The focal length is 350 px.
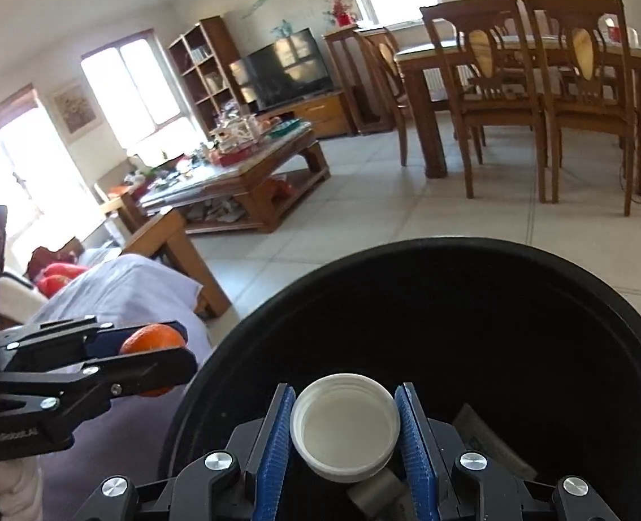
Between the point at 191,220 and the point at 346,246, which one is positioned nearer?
the point at 346,246

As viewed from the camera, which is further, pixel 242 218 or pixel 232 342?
pixel 242 218

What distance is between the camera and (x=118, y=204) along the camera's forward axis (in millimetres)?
2894

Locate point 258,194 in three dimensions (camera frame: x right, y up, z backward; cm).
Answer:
(-36.1, 39.3, -201.1)

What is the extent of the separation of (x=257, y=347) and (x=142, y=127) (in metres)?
4.288

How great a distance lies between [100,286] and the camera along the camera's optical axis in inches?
17.20

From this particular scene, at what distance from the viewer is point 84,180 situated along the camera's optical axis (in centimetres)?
304.0

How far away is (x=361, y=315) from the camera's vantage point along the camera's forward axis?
250 mm

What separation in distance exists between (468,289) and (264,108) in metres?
3.986

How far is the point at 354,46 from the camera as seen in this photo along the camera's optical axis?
2.869 metres

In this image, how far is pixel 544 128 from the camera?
1.277m

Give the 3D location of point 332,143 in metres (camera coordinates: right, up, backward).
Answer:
(0.104, 1.110, -3.197)

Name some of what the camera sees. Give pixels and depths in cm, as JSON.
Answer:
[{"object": "white plastic lid", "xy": [343, 426], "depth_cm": 10.5}]

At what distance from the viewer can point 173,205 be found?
238.2 centimetres

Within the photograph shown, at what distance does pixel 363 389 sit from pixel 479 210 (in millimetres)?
1601

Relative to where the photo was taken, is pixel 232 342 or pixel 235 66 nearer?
pixel 232 342

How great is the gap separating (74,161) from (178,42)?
1.939 m

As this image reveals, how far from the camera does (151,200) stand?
2464 millimetres
